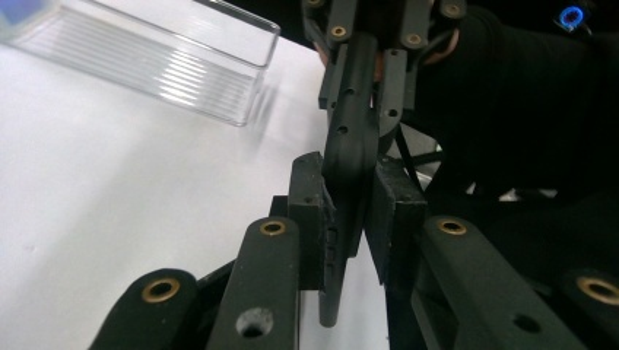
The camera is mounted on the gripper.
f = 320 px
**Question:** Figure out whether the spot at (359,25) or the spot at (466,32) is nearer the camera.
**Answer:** The spot at (359,25)

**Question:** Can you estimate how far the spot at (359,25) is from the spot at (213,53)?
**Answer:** 28.3 cm

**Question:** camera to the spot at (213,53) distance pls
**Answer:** 38.7 cm

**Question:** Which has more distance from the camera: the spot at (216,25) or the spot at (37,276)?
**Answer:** The spot at (216,25)

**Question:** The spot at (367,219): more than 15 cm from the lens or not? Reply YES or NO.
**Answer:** NO

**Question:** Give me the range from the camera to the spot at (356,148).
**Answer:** 9.5 cm

